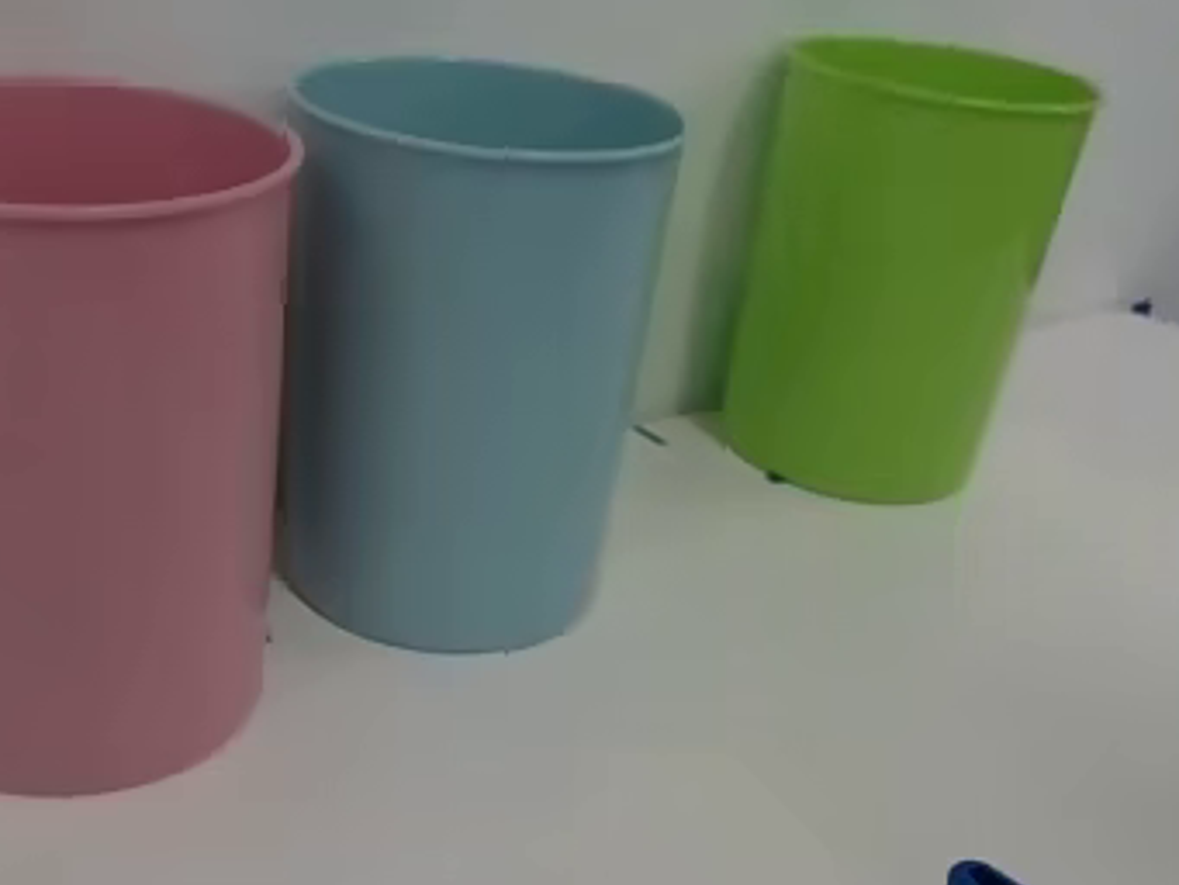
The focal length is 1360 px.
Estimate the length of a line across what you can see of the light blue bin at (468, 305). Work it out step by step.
Actual size ≈ 26.5 cm
Opposite edges: (475, 649), (486, 65)
Apparent size = √((486 - 475)² + (649 - 65)²) = 584 px
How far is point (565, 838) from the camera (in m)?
0.497
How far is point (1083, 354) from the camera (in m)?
0.987
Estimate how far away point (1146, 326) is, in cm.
105.0
